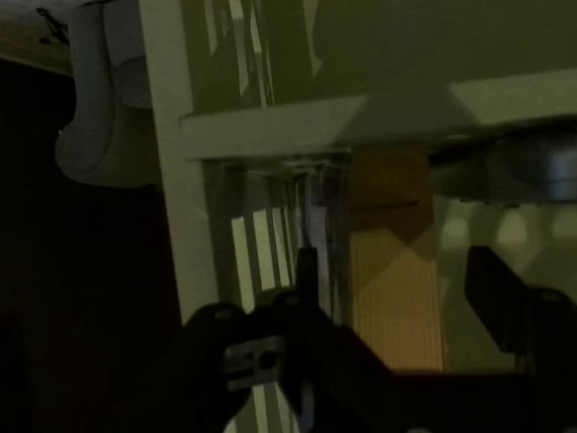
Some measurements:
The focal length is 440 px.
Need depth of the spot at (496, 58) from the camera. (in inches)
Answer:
12 in
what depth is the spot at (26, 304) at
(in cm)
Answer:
173 cm
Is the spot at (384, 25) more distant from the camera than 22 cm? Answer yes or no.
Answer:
yes
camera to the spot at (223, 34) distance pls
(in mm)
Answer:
177 mm
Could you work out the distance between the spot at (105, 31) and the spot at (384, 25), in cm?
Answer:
140 cm
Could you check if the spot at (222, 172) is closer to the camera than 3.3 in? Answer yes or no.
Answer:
no
